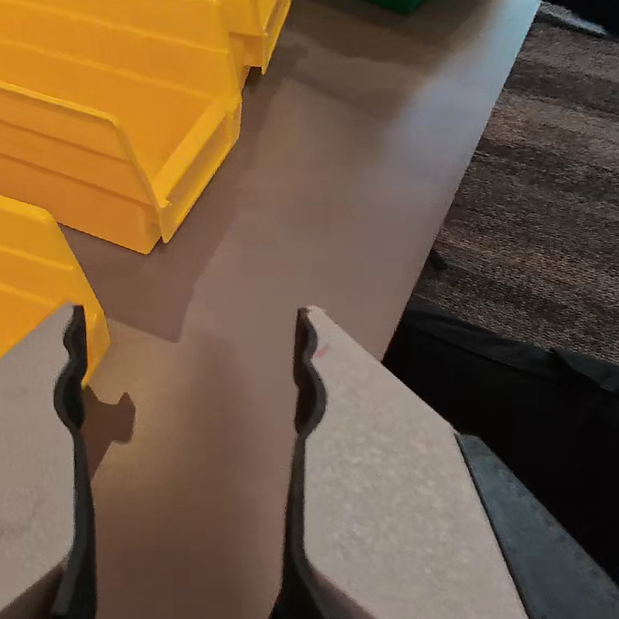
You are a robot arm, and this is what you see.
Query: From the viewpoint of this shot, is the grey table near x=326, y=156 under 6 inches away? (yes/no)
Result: no
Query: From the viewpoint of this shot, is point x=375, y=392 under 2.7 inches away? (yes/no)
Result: no
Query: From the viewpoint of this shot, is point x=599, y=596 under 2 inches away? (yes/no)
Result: no
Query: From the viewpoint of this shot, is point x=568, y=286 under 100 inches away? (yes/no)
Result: yes
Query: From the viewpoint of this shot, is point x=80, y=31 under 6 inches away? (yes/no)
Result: no
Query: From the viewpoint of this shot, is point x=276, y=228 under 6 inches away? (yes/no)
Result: no
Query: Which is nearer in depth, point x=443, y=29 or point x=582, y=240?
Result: point x=443, y=29
